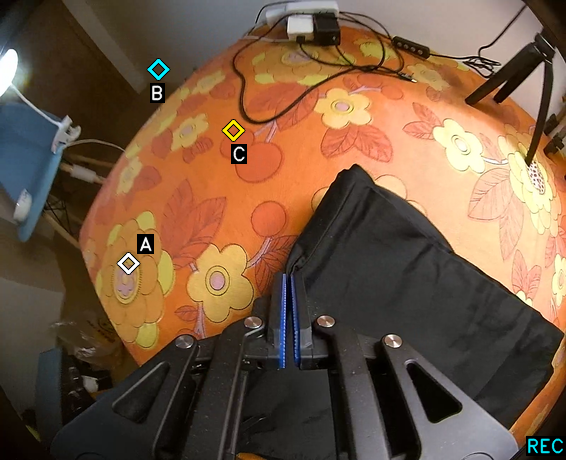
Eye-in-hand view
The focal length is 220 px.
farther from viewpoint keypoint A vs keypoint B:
Keypoint B
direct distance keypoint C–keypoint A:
19.6 centimeters
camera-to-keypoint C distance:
21.9 centimeters
